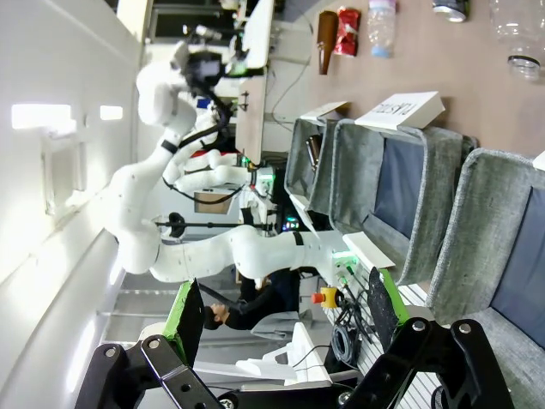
- Range to the shiny red can at (348, 19)?
a: 133 centimeters
b: 66 centimeters
c: 46 centimeters
d: 93 centimeters
- b
- Range to the surface at (26, 45)?
a: 169 centimeters
b: 79 centimeters
- a
- Range to the surface at (519, 119)?
a: 99 centimeters
b: 29 centimeters
c: 53 centimeters
- b
- Range to the surface at (21, 222)?
a: 307 centimeters
b: 191 centimeters
c: 492 centimeters
- b
- Range to the surface at (11, 298)?
a: 323 centimeters
b: 1238 centimeters
c: 633 centimeters
d: 165 centimeters
- d
- Range to the surface at (80, 50)?
a: 188 centimeters
b: 386 centimeters
c: 269 centimeters
d: 131 centimeters
- c
